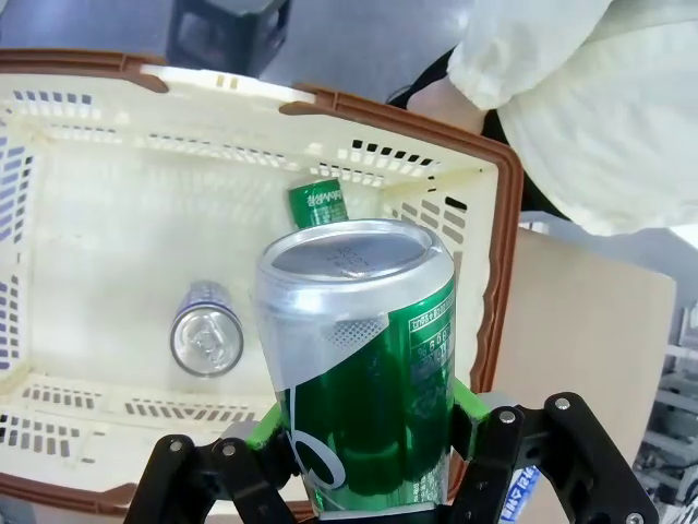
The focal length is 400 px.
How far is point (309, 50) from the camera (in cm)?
114.1
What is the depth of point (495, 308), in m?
0.248
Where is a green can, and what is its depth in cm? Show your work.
Position in the image: (316, 202)
Edges: (290, 209), (342, 197)
Apparent span = √((342 - 290)² + (209 - 197)²) = 53 px
Real span ≈ 5.0 cm
Depth = focal length × real span / apparent span = 400 × 5.0 / 53 = 37.7 cm
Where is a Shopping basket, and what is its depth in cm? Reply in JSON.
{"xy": [146, 171], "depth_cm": 34.2}
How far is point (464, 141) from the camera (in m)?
0.231
